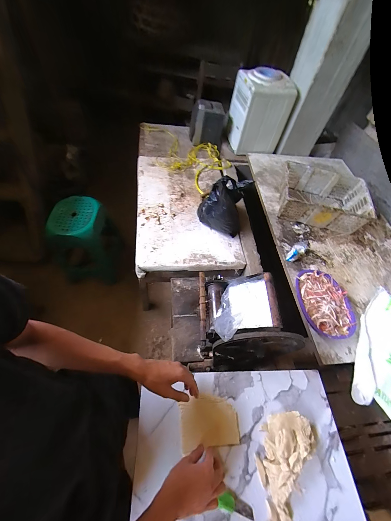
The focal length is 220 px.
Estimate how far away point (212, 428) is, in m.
0.535
